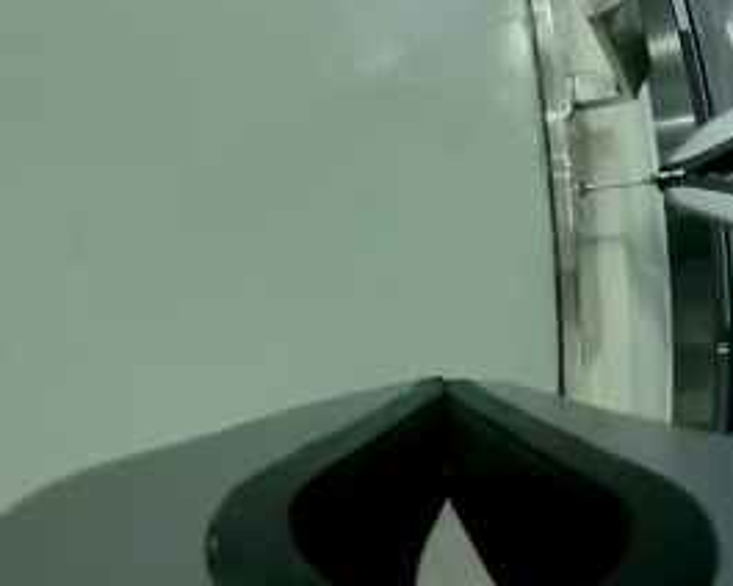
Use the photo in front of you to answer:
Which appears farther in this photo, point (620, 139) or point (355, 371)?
point (620, 139)

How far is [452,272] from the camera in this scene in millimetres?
157

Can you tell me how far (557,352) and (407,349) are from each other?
15.1 cm

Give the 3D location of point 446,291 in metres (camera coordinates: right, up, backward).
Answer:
(0.029, 0.000, -0.153)

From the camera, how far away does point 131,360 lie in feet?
0.243

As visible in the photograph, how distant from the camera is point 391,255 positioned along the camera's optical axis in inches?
5.08

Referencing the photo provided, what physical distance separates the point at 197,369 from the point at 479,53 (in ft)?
0.581

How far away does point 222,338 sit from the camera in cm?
8.8

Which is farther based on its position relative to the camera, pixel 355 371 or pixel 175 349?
pixel 355 371

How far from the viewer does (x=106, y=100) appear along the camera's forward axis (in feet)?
0.212

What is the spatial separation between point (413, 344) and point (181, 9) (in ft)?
0.374

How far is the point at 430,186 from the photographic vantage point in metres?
0.143

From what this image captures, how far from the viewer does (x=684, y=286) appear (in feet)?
1.605

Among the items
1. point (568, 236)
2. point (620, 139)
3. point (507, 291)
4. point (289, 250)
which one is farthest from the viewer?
point (620, 139)

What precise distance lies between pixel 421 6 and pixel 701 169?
0.640ft

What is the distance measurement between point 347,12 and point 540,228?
6.70 inches

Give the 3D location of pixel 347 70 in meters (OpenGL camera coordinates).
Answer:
(-0.007, 0.063, -0.109)

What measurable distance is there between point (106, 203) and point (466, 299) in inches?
5.10

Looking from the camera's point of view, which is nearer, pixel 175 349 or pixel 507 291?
pixel 175 349

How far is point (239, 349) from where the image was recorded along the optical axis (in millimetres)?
91

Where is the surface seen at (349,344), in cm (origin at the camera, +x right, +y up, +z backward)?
(-0.5, -1.4, -11.7)

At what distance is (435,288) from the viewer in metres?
0.148

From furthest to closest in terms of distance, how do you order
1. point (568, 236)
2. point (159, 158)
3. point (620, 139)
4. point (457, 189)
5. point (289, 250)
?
point (620, 139) > point (568, 236) > point (457, 189) > point (289, 250) > point (159, 158)
